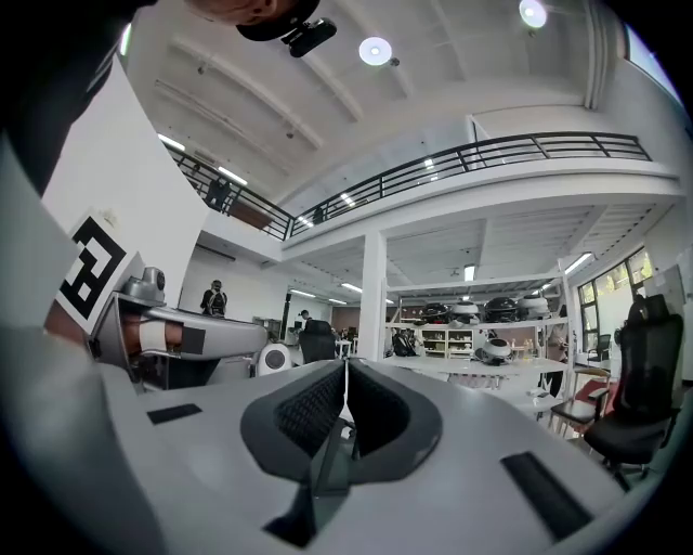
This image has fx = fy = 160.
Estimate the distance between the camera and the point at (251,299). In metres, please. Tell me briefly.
The camera depth at the point at (251,299) is 4.09 m.
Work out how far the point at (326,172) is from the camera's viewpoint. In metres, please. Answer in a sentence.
The distance between the lens and the point at (326,172) is 3.87 m.
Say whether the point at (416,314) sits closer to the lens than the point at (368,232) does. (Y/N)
N
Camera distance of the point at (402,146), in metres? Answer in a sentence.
In camera coordinates, the point at (402,146) has a depth of 3.66 m.
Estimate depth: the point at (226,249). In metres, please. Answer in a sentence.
By my estimate, the point at (226,249) is 3.57 m from the camera.
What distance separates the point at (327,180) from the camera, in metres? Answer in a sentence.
The z-distance from the camera to the point at (327,180) is 4.98 m.
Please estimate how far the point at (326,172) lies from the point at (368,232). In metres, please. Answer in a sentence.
The 3D distance between the point at (326,172) and the point at (368,232) comes to 2.86 m.
